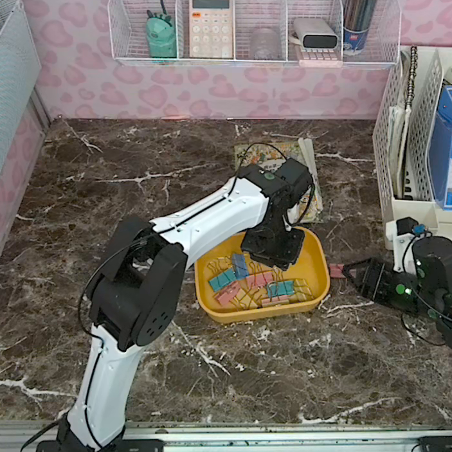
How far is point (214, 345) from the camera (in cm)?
87.2
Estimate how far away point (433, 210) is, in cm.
95.0
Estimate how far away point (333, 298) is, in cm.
92.7
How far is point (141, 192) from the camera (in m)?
1.09
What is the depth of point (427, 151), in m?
1.03
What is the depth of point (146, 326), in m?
0.53
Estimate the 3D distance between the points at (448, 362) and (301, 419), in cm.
28.1
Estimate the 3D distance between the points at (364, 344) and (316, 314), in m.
0.10
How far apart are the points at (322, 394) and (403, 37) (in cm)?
76.1
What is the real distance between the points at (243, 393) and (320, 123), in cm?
66.8
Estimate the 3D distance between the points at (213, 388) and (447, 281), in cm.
43.8
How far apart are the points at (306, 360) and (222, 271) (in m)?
0.22
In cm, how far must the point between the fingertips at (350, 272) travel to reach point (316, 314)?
12.0
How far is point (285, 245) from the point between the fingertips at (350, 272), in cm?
12.9
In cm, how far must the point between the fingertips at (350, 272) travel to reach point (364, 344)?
14.2
